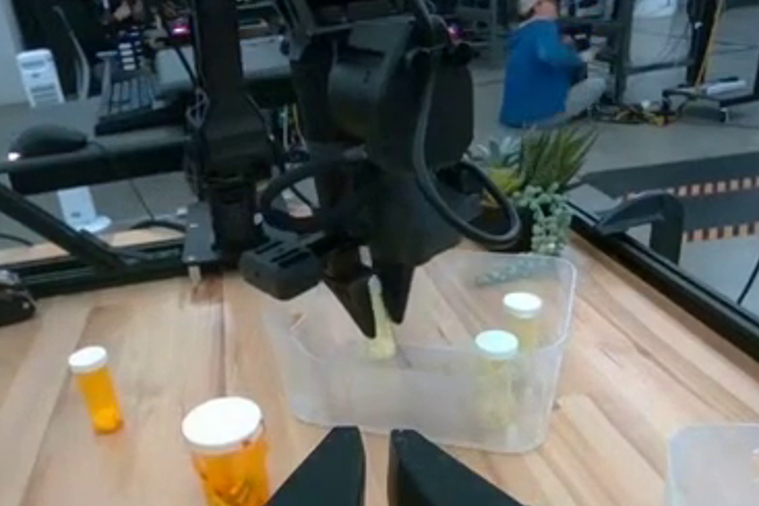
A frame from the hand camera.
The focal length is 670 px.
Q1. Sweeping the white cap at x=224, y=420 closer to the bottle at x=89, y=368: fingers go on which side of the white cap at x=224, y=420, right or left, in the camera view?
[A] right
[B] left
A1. A

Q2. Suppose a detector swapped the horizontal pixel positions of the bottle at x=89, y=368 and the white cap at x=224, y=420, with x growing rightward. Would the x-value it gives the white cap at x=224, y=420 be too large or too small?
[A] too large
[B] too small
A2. B

